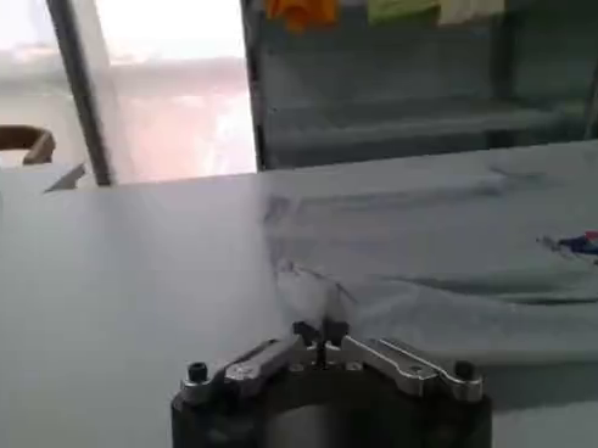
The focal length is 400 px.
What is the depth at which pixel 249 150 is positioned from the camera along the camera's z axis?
1713mm

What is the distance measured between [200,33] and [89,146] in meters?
0.66

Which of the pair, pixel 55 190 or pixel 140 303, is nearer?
pixel 140 303

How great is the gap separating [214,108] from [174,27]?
0.33 meters

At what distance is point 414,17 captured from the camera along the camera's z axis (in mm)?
1055

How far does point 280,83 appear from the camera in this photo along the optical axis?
1.44 m

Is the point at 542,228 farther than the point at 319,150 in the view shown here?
No

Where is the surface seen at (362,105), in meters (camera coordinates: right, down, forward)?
(0.230, -0.432, 1.467)

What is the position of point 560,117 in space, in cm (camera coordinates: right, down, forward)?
(79.9, -32.5, 123.5)

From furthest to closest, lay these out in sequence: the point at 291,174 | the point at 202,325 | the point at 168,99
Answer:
the point at 168,99
the point at 291,174
the point at 202,325

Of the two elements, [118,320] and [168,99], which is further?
[168,99]

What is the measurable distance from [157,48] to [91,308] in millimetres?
1461

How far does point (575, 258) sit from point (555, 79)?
128.7cm

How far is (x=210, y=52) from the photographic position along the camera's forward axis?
155.0cm

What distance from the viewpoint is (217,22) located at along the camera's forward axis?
1506mm

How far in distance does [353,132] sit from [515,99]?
688mm

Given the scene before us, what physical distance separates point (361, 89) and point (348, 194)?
1.07 meters

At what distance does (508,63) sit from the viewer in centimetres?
147.7

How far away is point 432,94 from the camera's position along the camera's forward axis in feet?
5.02

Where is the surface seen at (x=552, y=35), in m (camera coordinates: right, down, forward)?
(0.813, -0.604, 1.299)

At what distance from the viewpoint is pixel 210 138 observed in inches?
66.56

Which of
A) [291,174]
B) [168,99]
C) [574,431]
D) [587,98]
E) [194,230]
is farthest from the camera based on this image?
[168,99]

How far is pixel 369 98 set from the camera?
150.1 cm
